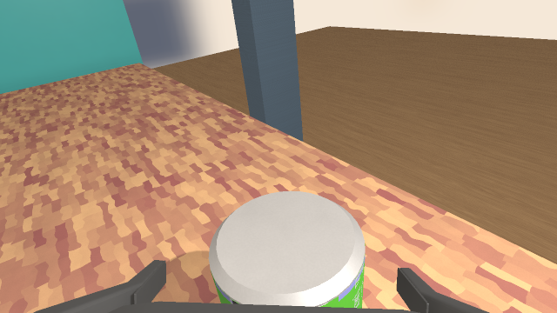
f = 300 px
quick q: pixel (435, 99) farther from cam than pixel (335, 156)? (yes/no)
Yes.
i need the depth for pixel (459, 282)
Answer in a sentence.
That's 23.4 cm.
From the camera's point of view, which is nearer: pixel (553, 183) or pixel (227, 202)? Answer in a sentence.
I'd say pixel (227, 202).
